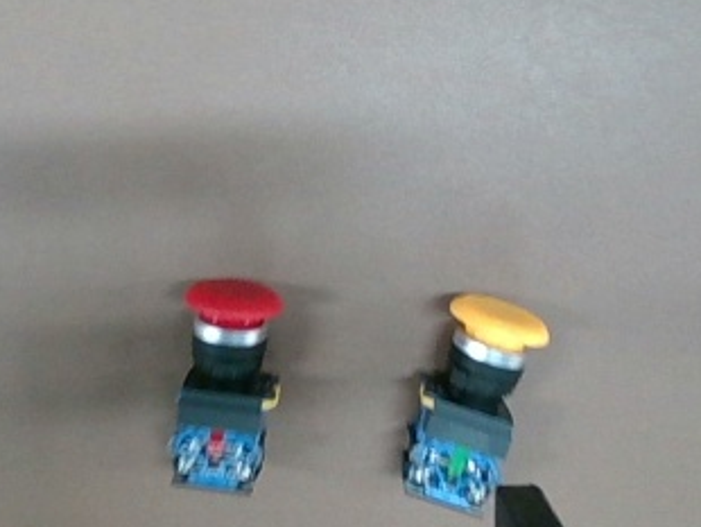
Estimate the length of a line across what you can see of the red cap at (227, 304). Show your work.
Actual span ≈ 3.6 cm
Edge pixels: (188, 304), (281, 304)
Apparent span = 281 - 188 = 93 px
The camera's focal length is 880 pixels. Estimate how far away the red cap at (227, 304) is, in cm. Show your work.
Depth = focal length × actual span / apparent span = 880 × 3.6 / 93 = 34.1 cm
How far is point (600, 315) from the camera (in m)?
0.352
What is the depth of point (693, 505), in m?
0.359
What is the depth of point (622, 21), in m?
0.339
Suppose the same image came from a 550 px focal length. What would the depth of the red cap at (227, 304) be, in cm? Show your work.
Depth = focal length × actual span / apparent span = 550 × 3.6 / 93 = 21.3 cm
